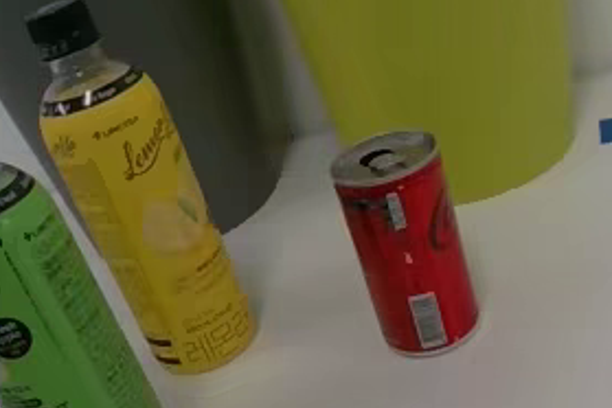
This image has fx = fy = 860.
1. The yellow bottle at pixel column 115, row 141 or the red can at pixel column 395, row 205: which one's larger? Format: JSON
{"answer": "yellow bottle"}
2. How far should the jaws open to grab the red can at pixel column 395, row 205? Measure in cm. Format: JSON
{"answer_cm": 4.8}
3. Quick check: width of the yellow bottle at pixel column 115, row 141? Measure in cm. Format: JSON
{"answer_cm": 6.3}
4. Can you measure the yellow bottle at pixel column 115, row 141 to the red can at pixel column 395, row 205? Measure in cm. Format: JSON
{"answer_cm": 14.1}
